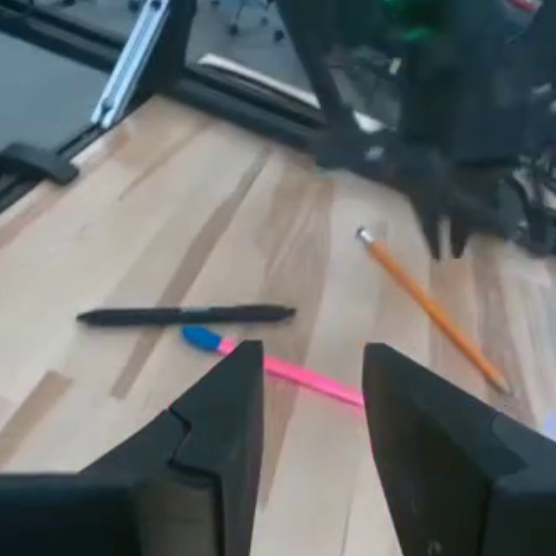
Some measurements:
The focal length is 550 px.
In the camera image, if the gripper moves a little to the left, is it moving away from or toward the pink pen seen at column 200, row 335?
Answer:
toward
Which way should the wrist camera pan, left or right, to bring the black pen seen at column 133, row 316 to the middle of the image?
Answer:
left
